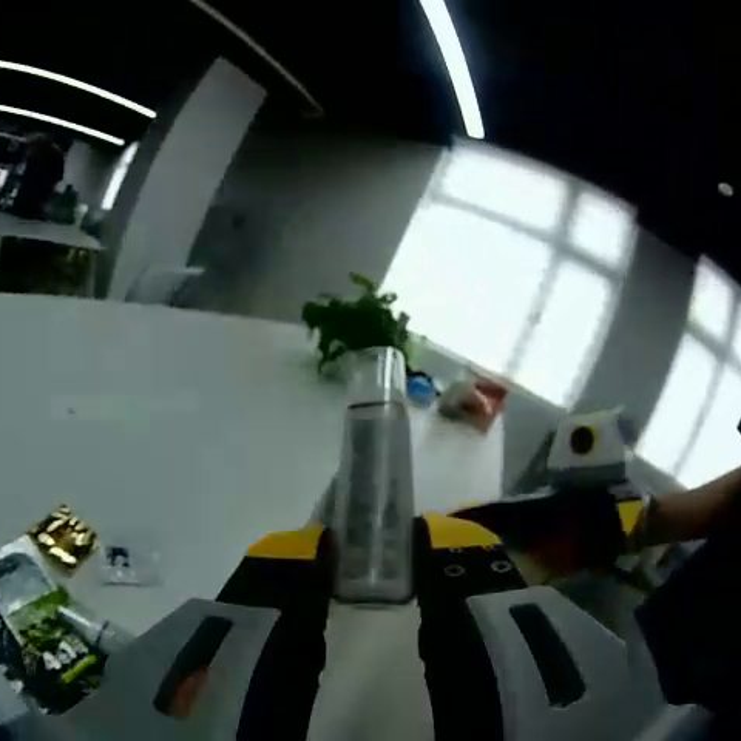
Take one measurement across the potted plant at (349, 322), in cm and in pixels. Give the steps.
Physical span ≈ 28.0 cm
Edges: (311, 331), (394, 313)
Apparent span = √((394 − 311)² + (331 − 313)²) = 85 px
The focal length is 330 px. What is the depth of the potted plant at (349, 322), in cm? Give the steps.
Depth = focal length × physical span ÷ apparent span = 330 × 28.0 ÷ 85 = 108.7 cm
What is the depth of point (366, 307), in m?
1.019
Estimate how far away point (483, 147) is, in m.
2.202
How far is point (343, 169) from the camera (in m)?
2.661
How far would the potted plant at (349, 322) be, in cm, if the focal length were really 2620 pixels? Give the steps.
Depth = focal length × physical span ÷ apparent span = 2620 × 28.0 ÷ 85 = 863.1 cm
